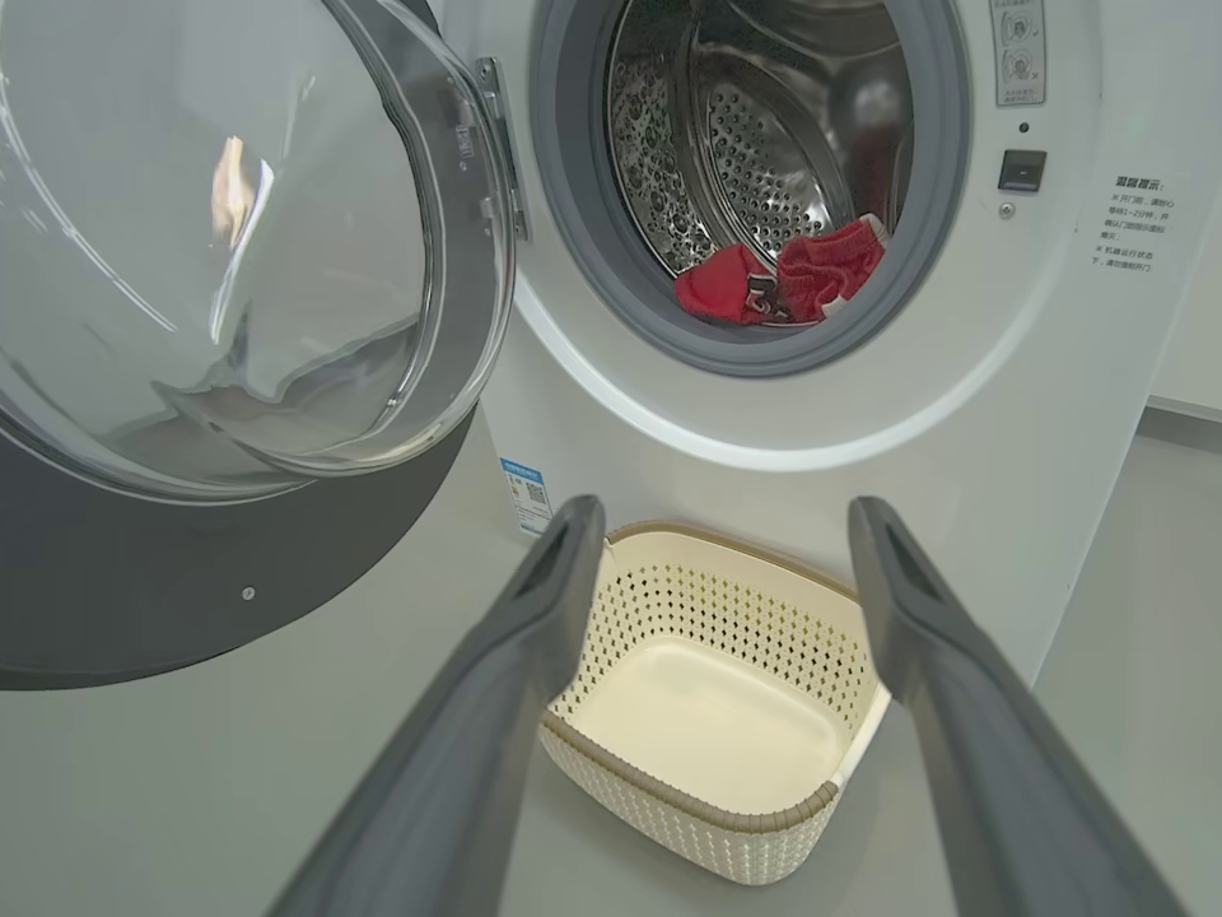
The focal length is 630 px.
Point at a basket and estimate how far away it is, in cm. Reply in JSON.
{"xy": [716, 715], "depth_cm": 54.4}
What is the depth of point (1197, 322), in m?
0.78
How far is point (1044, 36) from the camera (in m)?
0.29
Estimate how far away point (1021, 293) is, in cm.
34.9
